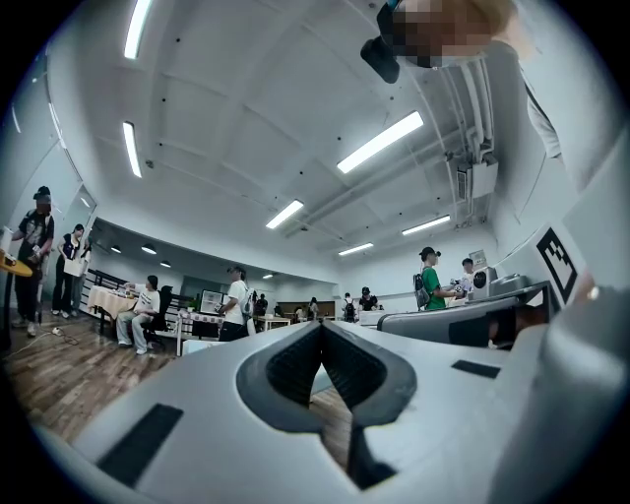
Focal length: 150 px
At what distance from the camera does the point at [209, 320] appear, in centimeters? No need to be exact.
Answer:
204 centimeters
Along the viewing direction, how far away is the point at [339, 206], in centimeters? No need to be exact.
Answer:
343 centimeters
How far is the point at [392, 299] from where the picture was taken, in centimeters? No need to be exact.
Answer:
460 centimeters
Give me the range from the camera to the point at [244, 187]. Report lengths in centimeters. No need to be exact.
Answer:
325 centimeters
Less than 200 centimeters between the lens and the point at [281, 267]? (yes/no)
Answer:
no
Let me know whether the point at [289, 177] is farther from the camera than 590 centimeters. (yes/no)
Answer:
no
